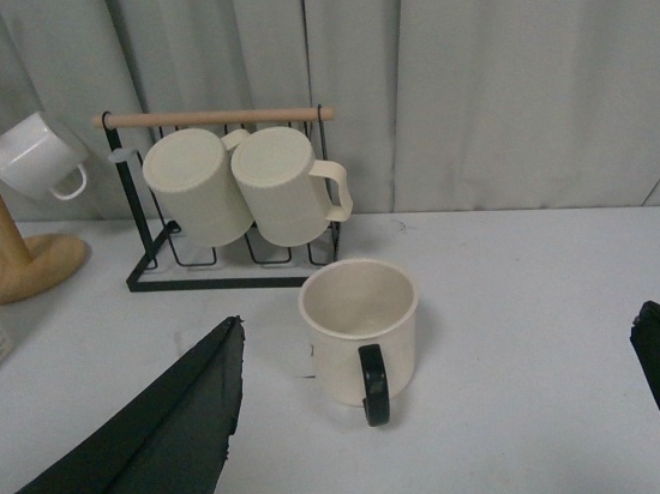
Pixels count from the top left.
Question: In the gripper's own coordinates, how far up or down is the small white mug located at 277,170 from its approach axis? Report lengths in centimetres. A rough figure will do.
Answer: 11 cm down

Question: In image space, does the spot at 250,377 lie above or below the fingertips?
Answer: below

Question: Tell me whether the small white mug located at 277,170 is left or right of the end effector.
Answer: left

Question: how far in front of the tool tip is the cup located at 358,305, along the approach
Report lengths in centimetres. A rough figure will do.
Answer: ~26 cm

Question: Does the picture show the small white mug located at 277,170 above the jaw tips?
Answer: yes

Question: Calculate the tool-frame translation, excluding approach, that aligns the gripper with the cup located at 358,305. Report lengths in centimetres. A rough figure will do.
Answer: 3 cm to the left and 22 cm down

